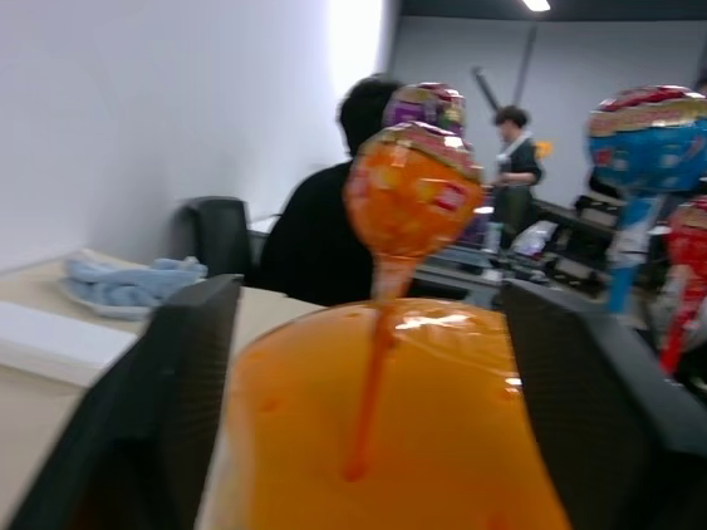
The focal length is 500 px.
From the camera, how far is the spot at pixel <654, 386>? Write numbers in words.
seven centimetres
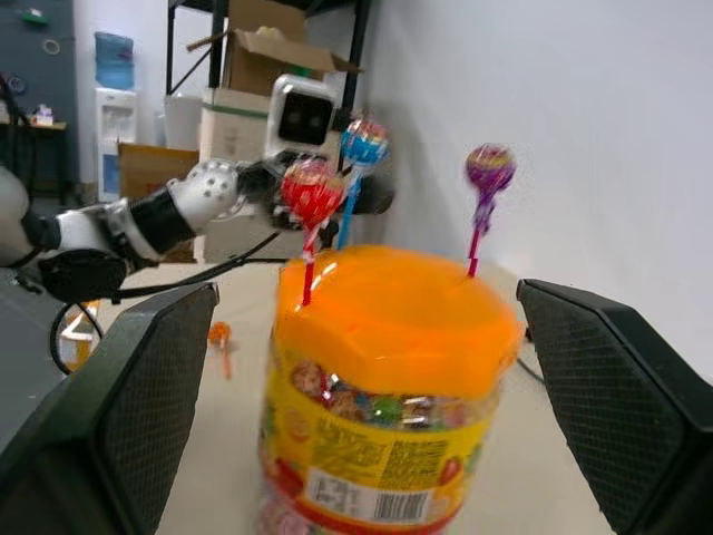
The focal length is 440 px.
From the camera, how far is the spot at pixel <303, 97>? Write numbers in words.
thirty-three centimetres
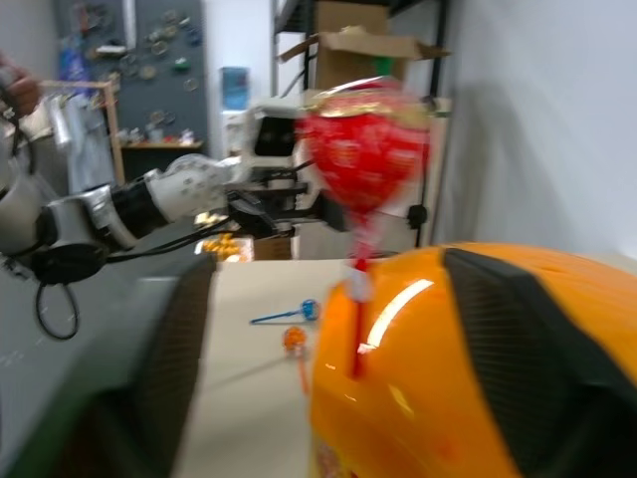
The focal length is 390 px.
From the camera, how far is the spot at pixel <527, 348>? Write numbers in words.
seven centimetres
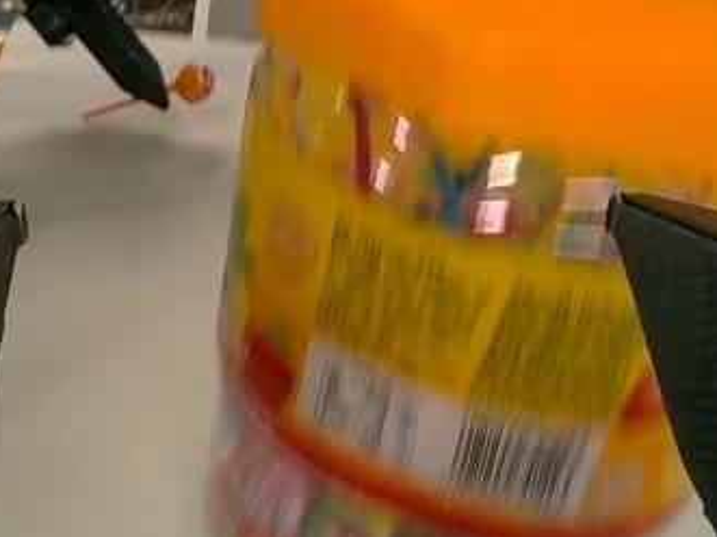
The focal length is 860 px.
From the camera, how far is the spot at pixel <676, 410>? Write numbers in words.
nine centimetres
